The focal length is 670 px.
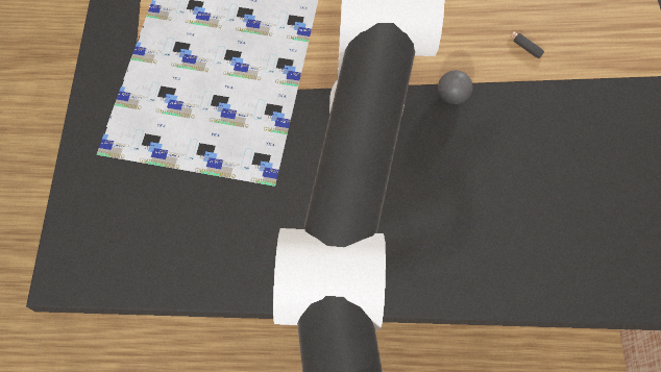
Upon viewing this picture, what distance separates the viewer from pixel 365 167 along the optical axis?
44.7 centimetres

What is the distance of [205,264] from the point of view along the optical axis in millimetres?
718

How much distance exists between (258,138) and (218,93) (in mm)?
78

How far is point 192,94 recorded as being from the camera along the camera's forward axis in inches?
31.32

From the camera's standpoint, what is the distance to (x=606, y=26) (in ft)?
2.765

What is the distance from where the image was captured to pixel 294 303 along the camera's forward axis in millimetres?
430

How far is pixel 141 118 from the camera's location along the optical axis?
0.782 meters

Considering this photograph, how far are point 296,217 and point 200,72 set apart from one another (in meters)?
0.221

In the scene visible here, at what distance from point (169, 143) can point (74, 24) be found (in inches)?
38.70

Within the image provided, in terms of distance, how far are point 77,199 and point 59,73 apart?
90.7 cm

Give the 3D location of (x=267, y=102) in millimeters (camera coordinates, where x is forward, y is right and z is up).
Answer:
(793, -75, 99)

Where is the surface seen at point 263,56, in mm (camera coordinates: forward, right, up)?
(817, -83, 159)

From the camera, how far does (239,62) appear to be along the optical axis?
2.670ft

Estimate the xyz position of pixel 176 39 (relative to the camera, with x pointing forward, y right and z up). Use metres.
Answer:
(0.825, -0.192, 0.183)

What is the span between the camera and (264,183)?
75.3cm

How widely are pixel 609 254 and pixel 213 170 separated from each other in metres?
0.440

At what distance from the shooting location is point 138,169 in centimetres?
75.8
